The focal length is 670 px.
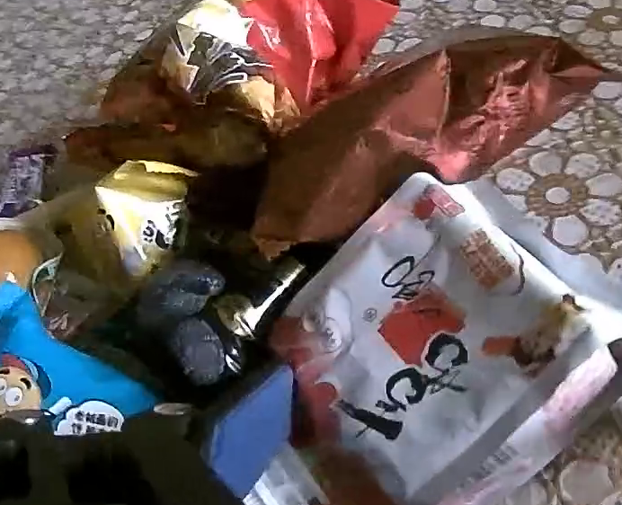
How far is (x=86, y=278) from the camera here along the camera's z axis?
8.64 inches

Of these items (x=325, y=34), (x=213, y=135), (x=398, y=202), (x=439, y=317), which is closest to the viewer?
(x=439, y=317)

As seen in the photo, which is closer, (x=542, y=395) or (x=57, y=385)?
(x=542, y=395)

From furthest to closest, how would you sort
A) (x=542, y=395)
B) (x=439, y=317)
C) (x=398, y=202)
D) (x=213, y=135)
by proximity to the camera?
(x=213, y=135)
(x=398, y=202)
(x=439, y=317)
(x=542, y=395)

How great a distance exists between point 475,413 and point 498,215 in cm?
5.0

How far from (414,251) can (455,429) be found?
0.042 metres

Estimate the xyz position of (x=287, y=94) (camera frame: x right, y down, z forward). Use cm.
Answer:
(-0.7, -4.3, 18.4)

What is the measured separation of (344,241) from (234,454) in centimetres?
7.6

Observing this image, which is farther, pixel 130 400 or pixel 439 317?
pixel 130 400

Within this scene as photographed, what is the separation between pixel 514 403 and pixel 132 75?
15.5 cm

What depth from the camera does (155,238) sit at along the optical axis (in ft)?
0.678

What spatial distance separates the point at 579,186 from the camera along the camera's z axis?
0.200m

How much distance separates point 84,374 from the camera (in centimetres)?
17.5

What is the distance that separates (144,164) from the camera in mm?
204

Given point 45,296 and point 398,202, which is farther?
point 45,296

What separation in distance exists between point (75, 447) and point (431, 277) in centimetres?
8.1

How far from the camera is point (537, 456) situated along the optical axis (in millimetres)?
121

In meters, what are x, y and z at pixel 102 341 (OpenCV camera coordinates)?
(-0.062, 0.026, 0.191)

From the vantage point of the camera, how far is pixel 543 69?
15.2 centimetres

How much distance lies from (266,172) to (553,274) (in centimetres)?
8.6

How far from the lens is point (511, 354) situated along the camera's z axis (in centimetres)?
12.2

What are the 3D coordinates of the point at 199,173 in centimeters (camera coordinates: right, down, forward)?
(-3.4, -2.3, 20.2)

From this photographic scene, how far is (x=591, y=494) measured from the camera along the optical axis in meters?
0.142
